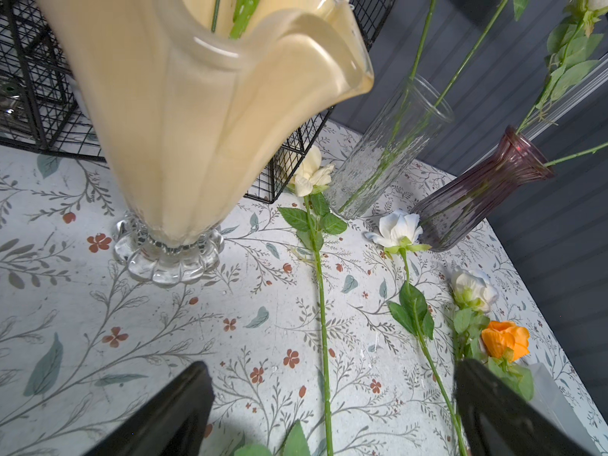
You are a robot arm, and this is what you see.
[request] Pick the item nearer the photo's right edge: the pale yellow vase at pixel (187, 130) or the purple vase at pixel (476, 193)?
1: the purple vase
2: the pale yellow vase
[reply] 1
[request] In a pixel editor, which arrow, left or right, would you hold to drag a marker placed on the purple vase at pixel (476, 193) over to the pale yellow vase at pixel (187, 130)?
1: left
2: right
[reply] 1
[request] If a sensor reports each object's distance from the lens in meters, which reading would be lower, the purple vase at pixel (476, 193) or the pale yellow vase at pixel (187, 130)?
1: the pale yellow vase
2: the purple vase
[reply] 1
